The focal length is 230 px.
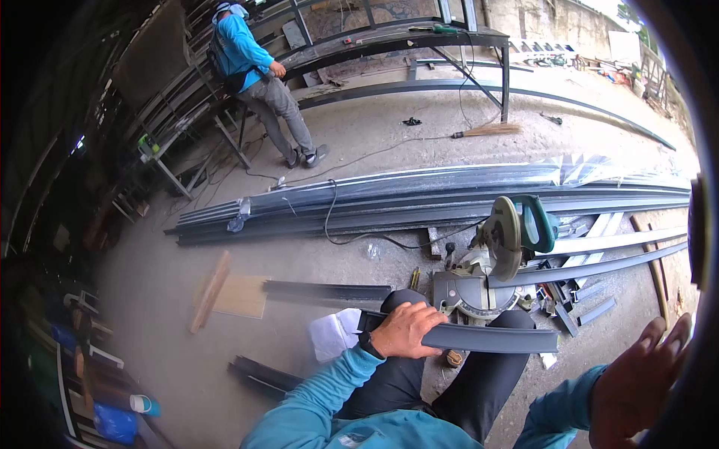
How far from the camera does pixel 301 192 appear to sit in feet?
4.315

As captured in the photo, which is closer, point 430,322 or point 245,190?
point 430,322

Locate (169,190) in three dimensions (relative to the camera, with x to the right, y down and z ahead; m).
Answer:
(-2.636, -0.494, 2.380)

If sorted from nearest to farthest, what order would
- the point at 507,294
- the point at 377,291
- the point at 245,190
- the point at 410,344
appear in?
the point at 410,344, the point at 507,294, the point at 377,291, the point at 245,190

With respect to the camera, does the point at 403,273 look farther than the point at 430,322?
Yes

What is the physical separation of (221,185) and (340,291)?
174.0 centimetres

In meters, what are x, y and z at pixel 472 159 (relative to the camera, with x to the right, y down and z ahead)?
(0.734, -0.427, 1.331)

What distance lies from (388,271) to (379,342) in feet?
2.176

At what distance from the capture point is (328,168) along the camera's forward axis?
165.2 centimetres

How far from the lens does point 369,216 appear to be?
1204mm

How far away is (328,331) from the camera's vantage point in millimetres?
924

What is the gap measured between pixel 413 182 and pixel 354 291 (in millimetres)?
617

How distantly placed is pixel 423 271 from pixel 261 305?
0.840 meters

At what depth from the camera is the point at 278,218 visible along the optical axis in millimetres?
1314

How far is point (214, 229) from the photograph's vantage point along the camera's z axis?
1.392m

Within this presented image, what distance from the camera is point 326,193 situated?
4.216 ft

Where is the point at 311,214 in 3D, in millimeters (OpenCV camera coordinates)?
(-275, -55, 1303)

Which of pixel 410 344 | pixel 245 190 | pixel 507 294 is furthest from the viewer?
pixel 245 190

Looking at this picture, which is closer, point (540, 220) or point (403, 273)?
point (540, 220)

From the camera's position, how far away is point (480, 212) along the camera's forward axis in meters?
0.978

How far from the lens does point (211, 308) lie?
114.3cm

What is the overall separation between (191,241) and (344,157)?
4.544 ft

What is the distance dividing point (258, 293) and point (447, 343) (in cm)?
104.8
